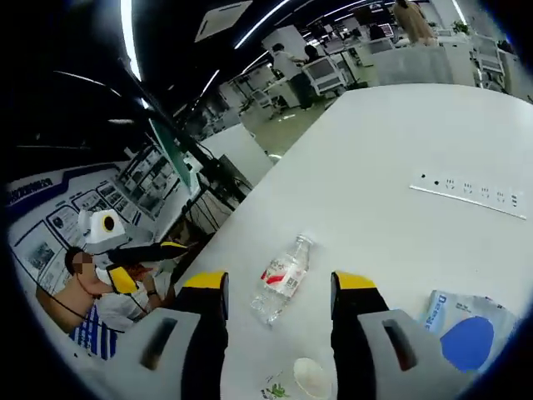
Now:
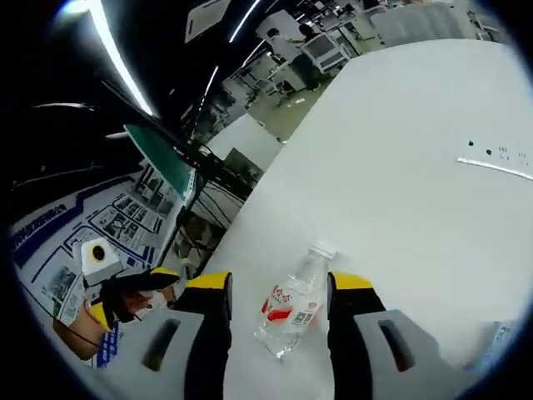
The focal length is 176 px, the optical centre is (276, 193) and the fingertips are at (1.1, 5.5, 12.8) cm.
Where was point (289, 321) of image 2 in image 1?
[282, 283]
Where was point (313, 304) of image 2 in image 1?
[299, 273]
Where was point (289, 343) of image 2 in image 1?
[280, 305]
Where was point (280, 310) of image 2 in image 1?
[276, 275]
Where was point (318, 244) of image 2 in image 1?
[303, 233]
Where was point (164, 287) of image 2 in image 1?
[172, 257]
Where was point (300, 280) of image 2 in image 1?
[291, 255]
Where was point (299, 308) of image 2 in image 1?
[289, 274]
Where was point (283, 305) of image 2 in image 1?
[278, 271]
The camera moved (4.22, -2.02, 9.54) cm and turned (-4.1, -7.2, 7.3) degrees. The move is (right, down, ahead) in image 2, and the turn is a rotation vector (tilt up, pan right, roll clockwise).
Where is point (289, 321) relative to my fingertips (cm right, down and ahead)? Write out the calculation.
In image 1: (282, 283)
Lens distortion: too large to triangulate
Estimated depth ~ 14.8 cm
Right of the camera ~ 1.4 cm
Down from the camera ~ 13.3 cm
From the fingertips = (right, down, depth) - fingertips = (1.4, 13.3, 14.8) - (1.1, 5.5, 12.8) = (0.3, 7.8, 2.0) cm
Would closing now pinch that exact spot? no
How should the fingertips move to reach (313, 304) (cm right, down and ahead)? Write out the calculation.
In image 1: (299, 273)
Lens distortion: too large to triangulate
Estimated depth ~ 16.0 cm
Right of the camera ~ 4.0 cm
Down from the camera ~ 12.0 cm
From the fingertips = (right, down, depth) - fingertips = (4.0, 12.0, 16.0) - (1.1, 5.5, 12.8) = (2.9, 6.5, 3.2) cm
Would closing now pinch that exact spot? no
